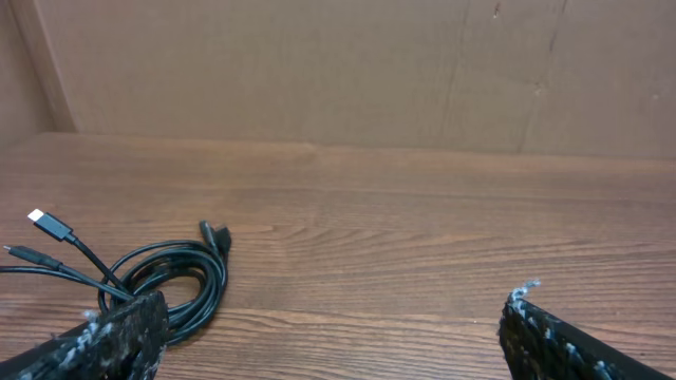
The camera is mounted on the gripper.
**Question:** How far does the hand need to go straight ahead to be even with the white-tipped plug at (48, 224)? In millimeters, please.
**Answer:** About 158 millimeters

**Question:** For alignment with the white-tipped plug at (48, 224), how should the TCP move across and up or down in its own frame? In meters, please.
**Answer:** Left by 0.229 meters; down by 0.070 meters

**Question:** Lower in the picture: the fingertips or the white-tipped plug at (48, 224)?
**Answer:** The fingertips

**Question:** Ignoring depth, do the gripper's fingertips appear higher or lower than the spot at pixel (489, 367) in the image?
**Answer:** Higher

